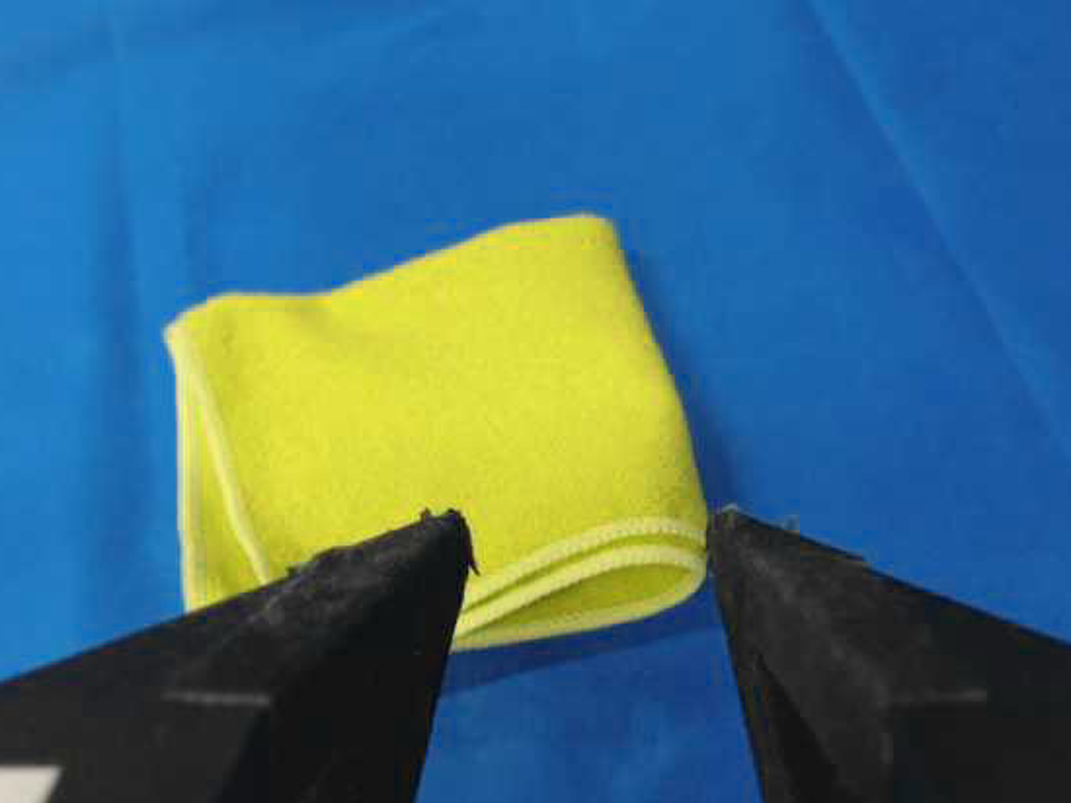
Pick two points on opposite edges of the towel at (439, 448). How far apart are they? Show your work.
True span ≈ 14.8 cm
Edge pixels: (179, 501), (677, 401)
Span in the image = √((677 - 179)² + (501 - 401)²) = 508 px
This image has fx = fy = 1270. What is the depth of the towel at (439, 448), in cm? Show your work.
Depth = focal length · true span / span in the image = 1270 · 14.8 / 508 = 37.0 cm
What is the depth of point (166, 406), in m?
0.419
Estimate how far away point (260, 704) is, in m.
0.087
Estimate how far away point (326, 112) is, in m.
0.504
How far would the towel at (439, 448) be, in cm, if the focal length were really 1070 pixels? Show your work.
Depth = focal length · true span / span in the image = 1070 · 14.8 / 508 = 31.2 cm
